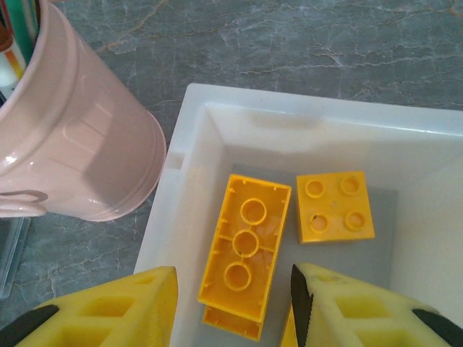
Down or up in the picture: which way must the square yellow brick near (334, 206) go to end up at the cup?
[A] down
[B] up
[B]
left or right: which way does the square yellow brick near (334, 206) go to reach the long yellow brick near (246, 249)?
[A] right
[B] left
[B]
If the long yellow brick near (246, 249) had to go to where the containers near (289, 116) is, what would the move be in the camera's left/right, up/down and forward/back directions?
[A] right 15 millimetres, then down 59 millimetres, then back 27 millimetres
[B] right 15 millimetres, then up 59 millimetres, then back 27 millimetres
[B]
